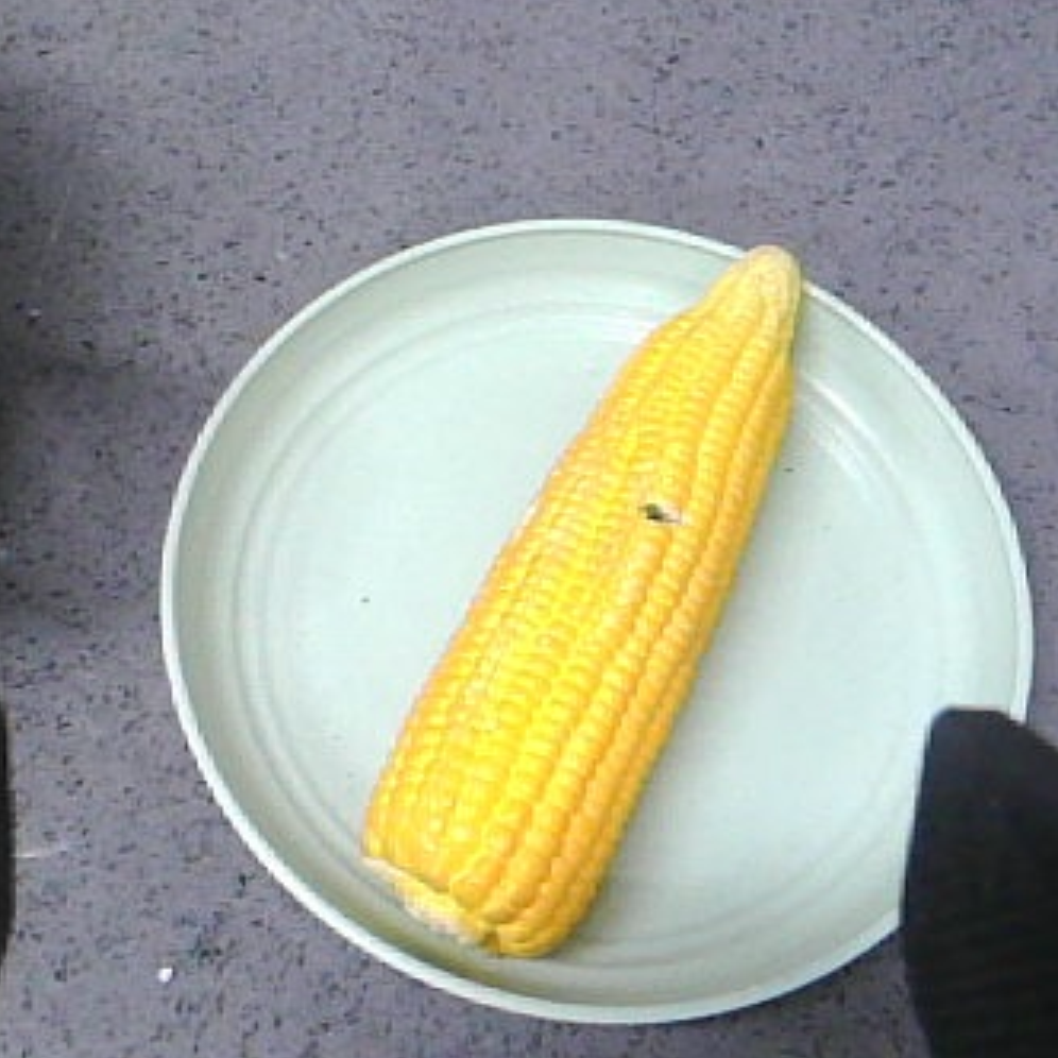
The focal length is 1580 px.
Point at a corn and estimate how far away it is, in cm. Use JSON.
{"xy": [543, 715], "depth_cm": 31.6}
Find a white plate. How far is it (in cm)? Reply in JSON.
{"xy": [371, 457], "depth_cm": 39.1}
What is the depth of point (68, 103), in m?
0.459
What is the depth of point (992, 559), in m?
0.365
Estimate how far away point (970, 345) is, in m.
0.426
